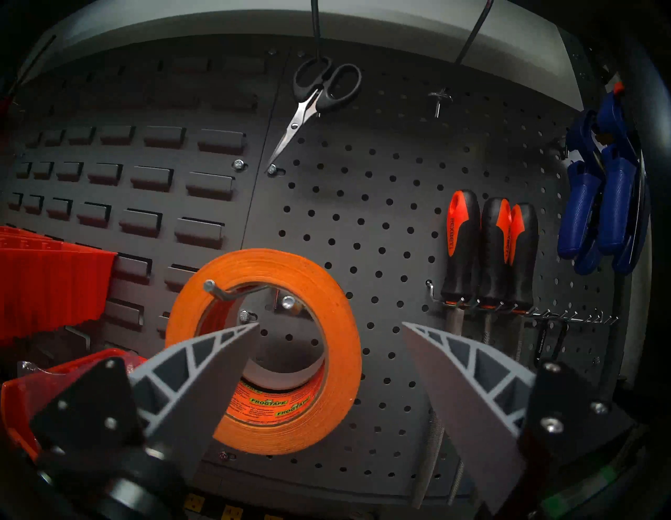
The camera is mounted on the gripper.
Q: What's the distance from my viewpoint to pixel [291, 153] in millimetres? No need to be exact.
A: 261 millimetres
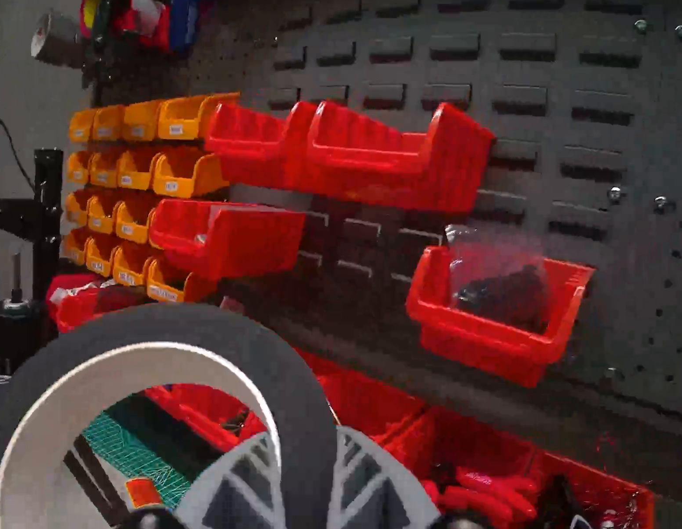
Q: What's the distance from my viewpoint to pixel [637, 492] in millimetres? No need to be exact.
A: 310 millimetres
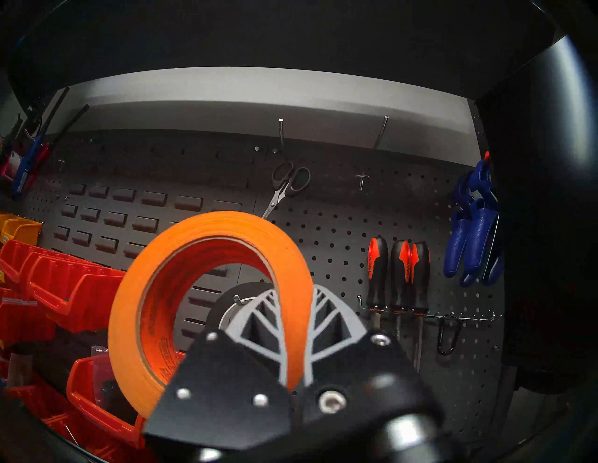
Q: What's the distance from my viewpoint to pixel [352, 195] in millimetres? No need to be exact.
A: 391 millimetres
